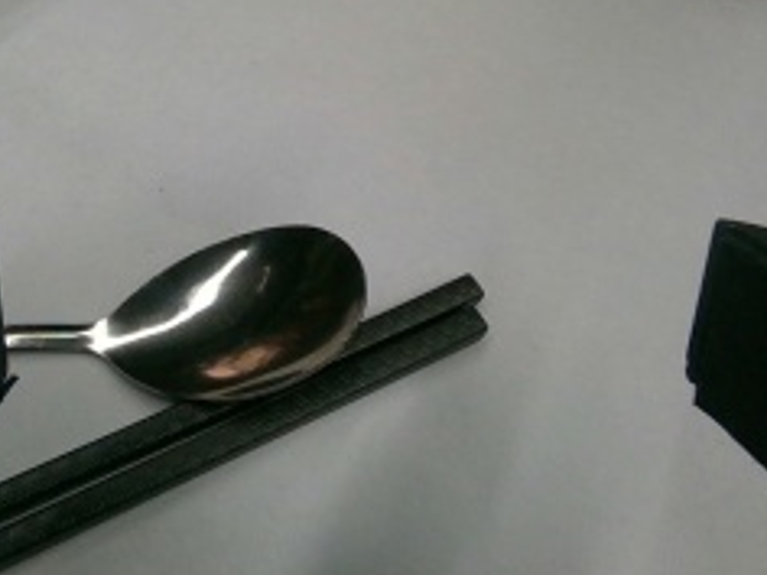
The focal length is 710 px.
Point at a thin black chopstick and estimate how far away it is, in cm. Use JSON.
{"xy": [27, 511], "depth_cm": 11.9}
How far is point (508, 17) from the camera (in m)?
0.23
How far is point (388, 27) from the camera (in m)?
0.22
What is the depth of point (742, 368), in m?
0.08
